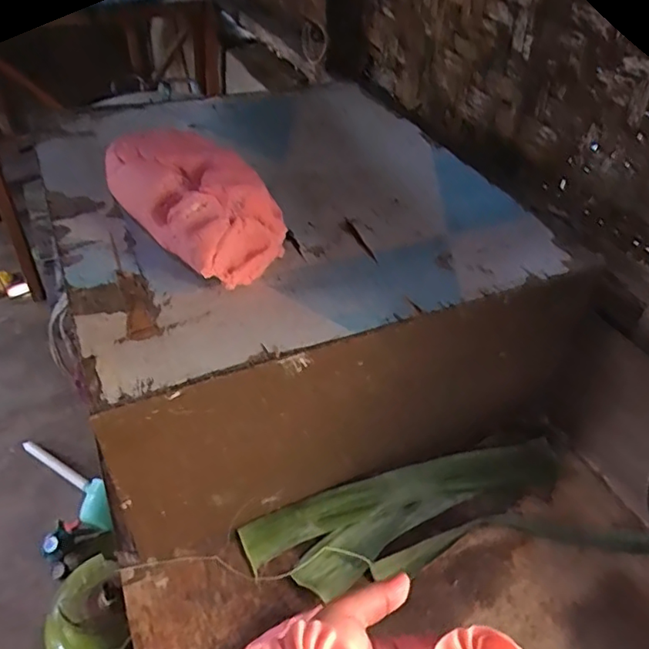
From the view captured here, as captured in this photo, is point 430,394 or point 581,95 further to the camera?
point 581,95

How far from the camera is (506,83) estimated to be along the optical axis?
899mm

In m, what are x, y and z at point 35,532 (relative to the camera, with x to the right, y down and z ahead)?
(-0.698, 0.503, 1.353)

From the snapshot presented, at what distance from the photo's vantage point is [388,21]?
1144mm

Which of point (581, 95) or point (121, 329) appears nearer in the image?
point (121, 329)

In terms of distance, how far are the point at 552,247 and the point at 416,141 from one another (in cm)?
28.7

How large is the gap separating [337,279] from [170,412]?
0.685 feet

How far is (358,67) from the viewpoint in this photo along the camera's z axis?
4.174 feet

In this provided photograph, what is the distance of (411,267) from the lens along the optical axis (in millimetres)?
572

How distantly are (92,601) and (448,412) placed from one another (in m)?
0.833

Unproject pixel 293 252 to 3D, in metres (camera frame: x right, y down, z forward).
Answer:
(-0.032, -0.075, 0.580)

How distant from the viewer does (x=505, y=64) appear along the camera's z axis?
2.925 feet

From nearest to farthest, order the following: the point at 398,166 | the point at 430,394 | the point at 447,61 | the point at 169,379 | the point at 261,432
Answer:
the point at 169,379 → the point at 261,432 → the point at 430,394 → the point at 398,166 → the point at 447,61

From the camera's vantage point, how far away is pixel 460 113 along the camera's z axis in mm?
1018

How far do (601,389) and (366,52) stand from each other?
36.49 inches

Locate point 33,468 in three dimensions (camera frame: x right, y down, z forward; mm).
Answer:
(-781, 386, 1507)

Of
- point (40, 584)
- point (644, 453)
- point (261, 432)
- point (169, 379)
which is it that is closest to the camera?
point (169, 379)

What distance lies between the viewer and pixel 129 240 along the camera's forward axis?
0.583 metres

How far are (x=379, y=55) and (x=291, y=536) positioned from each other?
102.3 cm

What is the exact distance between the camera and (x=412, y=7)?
108.0 cm

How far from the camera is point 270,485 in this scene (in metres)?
0.587

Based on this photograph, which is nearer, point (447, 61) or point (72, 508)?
point (447, 61)

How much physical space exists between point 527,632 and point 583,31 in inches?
28.57
